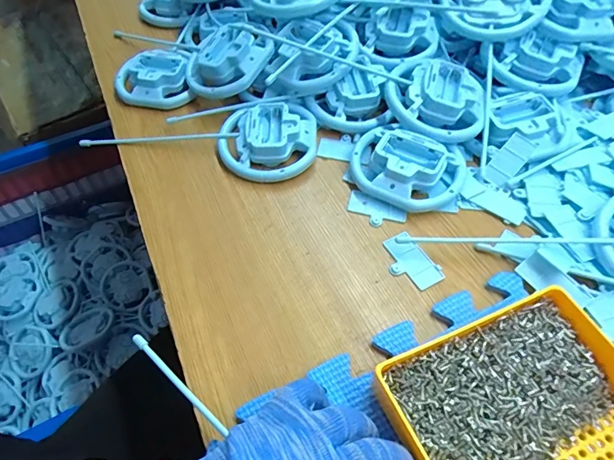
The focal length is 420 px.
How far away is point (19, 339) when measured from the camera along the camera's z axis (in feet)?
2.68

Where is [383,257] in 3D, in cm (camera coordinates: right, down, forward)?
(6.5, 2.4, 37.0)

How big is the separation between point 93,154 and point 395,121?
788 mm

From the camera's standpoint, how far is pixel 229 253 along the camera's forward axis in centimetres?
36.1

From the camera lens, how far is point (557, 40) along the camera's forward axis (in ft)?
1.54

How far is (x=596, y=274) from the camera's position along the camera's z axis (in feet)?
1.15

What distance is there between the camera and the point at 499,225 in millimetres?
395

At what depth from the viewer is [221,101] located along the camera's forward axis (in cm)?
45.0

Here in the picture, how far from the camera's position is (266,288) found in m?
0.34

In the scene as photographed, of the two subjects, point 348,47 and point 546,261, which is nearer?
point 546,261

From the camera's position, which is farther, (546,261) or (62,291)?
(62,291)

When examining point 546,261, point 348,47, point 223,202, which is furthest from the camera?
point 348,47

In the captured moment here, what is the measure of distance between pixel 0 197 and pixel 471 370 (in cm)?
106.3

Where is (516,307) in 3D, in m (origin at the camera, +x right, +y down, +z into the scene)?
(0.142, 0.053, 0.300)

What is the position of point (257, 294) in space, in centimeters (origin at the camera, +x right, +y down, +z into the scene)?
(-4.1, 5.3, 34.0)

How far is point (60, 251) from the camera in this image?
36.62 inches

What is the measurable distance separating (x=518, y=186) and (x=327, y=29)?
0.25m

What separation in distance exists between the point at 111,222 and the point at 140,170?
0.71 meters

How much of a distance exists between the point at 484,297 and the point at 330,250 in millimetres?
128

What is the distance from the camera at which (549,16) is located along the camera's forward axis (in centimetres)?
47.1

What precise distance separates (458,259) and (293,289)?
5.65 inches

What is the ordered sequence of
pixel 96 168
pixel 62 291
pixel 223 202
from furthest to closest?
pixel 96 168
pixel 62 291
pixel 223 202

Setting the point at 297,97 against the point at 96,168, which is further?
the point at 96,168
